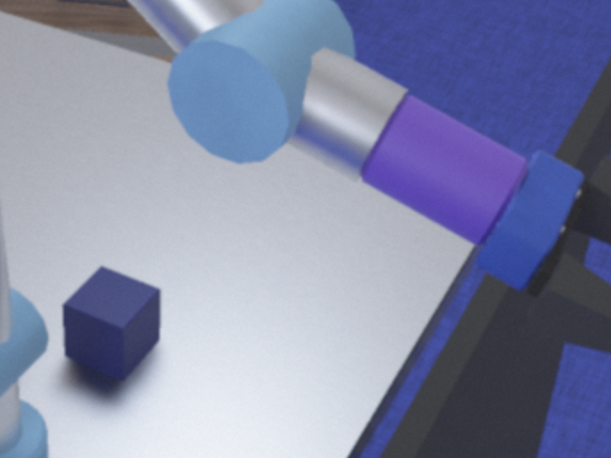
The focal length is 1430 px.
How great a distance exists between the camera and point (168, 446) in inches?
44.56

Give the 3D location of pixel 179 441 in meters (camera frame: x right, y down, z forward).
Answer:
(-0.101, 0.169, 1.137)

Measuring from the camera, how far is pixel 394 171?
709 mm

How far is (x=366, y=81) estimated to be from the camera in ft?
2.339

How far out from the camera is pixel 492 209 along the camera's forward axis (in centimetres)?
70.2

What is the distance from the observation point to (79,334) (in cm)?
117.7

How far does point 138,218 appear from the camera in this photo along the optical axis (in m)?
1.360

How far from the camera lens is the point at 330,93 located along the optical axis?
70.6 cm

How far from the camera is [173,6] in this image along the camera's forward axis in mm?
712

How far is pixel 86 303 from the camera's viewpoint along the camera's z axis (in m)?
1.168
